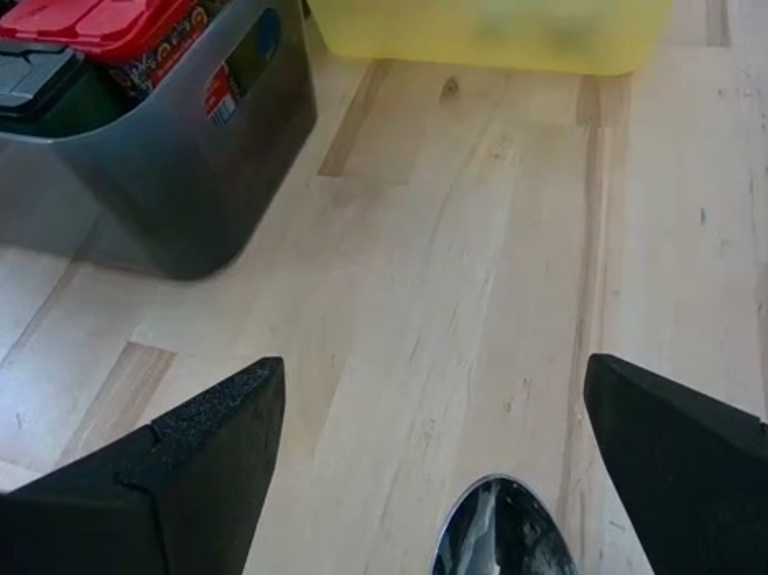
fingertip offset to the red lid at x=111, y=18:
0.102 meters to the left / 0.079 meters up / 0.096 meters forward.
